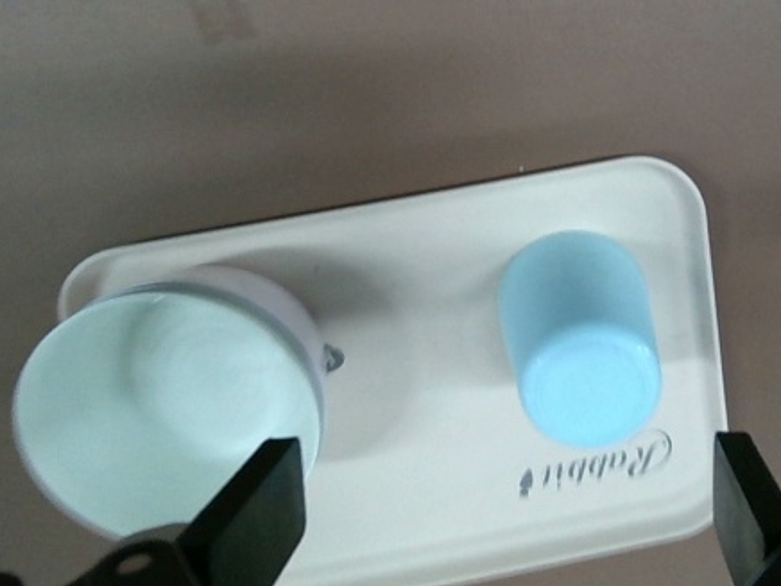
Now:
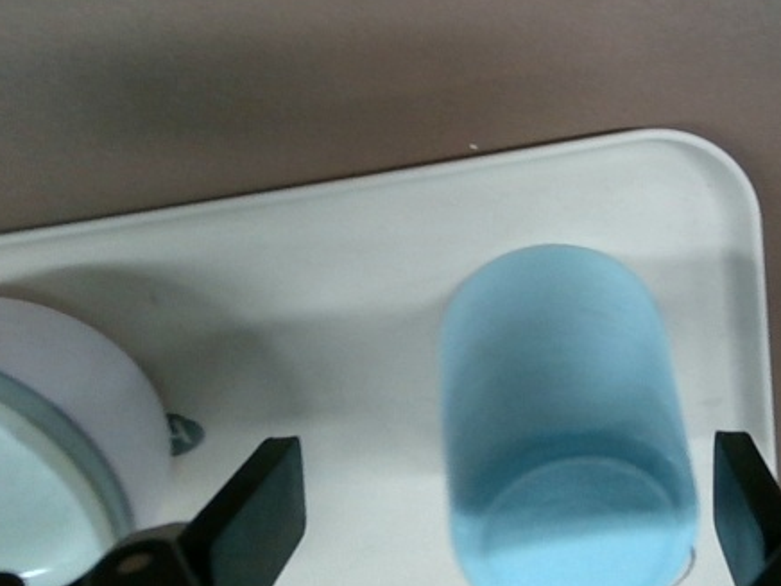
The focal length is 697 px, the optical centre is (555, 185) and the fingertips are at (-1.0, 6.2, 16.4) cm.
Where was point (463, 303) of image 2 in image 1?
[515, 269]
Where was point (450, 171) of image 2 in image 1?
[505, 184]
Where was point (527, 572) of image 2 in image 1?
[564, 409]
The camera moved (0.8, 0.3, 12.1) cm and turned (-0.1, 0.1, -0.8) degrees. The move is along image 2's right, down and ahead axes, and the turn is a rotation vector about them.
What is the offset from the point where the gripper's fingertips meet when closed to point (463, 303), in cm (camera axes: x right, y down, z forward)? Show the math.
Same point in image 1: (515, 269)
Lens distortion: small
With the camera's turn undone = (515, 269) rotated by (0.1, -0.1, 0.8) degrees = (513, 267)
Disparity in x = 513 - 463 = 50 px
Pixels from centre = 513 - 555 = -42 px
Depth = (focal length × move right - pixels from centre × move ahead) / disparity = (697 × 0.8 - (-42) × 12.1) / 50 = (557.6 - (-508.2)) / 50 = 1065.8 / 50 = 21.3 cm
Right of the camera = (x - centre x) × depth / focal length = (463 - 555) × 21.3 / 697 = -2.8 cm
Down from the camera = (y - centre y) × depth / focal length = (303 - 185) × 21.3 / 697 = 3.6 cm
Offset = (right, down, depth) - fingertips = (-2.8, 3.6, 21.3) - (-1.0, 6.2, 16.4) = (-1.8, -2.6, 4.9) cm
Between the fingers? no
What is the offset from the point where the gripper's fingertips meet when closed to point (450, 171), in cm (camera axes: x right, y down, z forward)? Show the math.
Same point in image 1: (505, 184)
Lens distortion: small
With the camera's turn undone = (505, 184) rotated by (0.1, -0.1, 0.8) degrees = (504, 182)
Disparity in x = 504 - 450 = 54 px
Pixels from centre = 504 - 555 = -51 px
Depth = (focal length × move right - pixels from centre × move ahead) / disparity = (697 × 0.8 - (-51) × 12.1) / 54 = (557.6 - (-617.1)) / 54 = 1174.7 / 54 = 21.8 cm
Right of the camera = (x - centre x) × depth / focal length = (450 - 555) × 21.8 / 697 = -3.3 cm
Down from the camera = (y - centre y) × depth / focal length = (171 - 185) × 21.8 / 697 = -0.4 cm
Offset = (right, down, depth) - fingertips = (-3.3, -0.4, 21.8) - (-1.0, 6.2, 16.4) = (-2.3, -6.6, 5.4) cm
Between the fingers? no
